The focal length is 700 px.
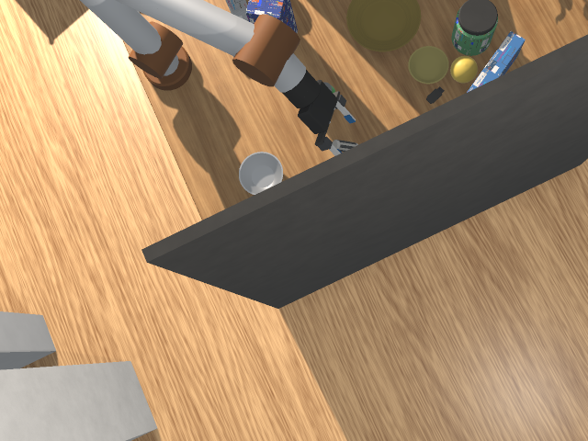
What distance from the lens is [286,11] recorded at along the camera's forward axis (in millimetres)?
1423

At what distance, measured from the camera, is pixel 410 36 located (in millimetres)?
1525

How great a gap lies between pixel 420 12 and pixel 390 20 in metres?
0.07

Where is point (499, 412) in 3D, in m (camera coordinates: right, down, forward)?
(0.624, 0.582, 2.127)

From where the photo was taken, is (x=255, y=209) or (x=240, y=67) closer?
(x=255, y=209)

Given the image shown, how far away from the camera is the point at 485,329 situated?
2174mm

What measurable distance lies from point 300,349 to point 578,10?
1.27m

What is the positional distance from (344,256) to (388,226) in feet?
0.65

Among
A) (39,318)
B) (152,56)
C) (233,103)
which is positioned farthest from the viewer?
(39,318)

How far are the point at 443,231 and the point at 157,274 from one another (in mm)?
946

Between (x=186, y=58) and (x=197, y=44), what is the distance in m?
0.06

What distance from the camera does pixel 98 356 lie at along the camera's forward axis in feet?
7.55

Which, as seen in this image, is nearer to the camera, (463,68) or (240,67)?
(240,67)

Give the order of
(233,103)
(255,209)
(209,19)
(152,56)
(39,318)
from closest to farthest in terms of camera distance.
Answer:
(255,209) < (209,19) < (152,56) < (233,103) < (39,318)

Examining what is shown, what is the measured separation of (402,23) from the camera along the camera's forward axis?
1.55m

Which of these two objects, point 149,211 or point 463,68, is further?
point 149,211

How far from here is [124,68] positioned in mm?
2469

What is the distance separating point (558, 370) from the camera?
2.13 metres

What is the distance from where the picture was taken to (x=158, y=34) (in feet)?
4.78

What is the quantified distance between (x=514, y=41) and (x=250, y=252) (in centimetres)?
70.1

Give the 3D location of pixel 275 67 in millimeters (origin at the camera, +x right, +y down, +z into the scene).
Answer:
(-31, -253, 1160)

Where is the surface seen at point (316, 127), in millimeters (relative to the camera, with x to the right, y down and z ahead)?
(40, -167, 1253)

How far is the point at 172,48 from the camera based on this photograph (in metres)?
1.48
